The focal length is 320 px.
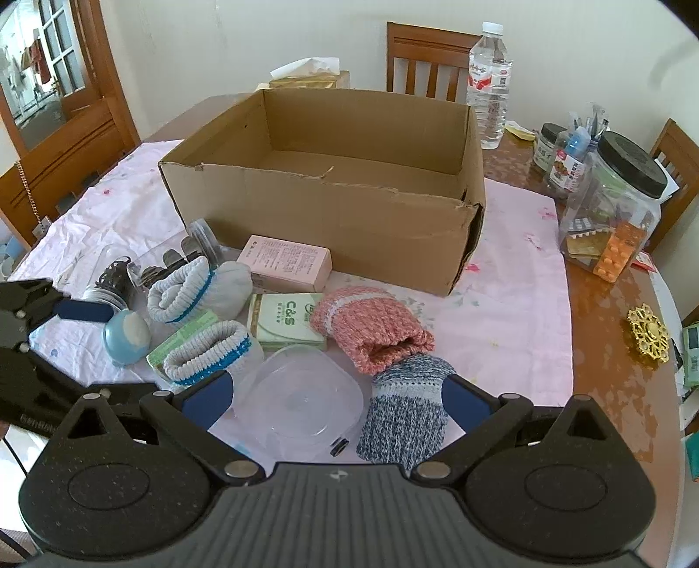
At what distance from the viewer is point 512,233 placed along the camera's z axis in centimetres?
33.2

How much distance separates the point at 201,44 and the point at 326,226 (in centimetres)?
169.1

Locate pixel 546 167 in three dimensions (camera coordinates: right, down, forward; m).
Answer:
(0.326, -0.208, 0.402)

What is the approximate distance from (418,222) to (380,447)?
153 millimetres

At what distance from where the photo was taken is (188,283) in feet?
0.739

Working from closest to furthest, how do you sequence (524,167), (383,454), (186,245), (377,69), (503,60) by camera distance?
(383,454), (186,245), (503,60), (524,167), (377,69)

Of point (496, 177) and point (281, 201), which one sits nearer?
point (281, 201)

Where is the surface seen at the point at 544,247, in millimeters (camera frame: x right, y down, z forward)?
(240, -61, 320)

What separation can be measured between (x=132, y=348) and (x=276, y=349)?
0.125 meters

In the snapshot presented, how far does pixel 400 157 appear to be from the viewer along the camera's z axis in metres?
0.406

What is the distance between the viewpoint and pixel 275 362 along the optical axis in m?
0.253

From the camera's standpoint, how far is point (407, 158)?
0.405 meters

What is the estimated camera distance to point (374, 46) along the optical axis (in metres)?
1.021

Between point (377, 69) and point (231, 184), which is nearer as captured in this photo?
point (231, 184)

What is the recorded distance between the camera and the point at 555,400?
0.216m

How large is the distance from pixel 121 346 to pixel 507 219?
429 millimetres

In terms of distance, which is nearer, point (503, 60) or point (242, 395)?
point (242, 395)

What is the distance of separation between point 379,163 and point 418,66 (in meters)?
0.972

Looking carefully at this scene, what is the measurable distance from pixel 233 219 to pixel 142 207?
0.223 metres

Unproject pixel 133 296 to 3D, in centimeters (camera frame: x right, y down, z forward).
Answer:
(-21.0, -0.3, 28.7)

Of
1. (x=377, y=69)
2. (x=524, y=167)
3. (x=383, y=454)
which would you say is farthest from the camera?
(x=377, y=69)

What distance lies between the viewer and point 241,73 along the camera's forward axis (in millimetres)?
1277

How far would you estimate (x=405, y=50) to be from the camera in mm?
966
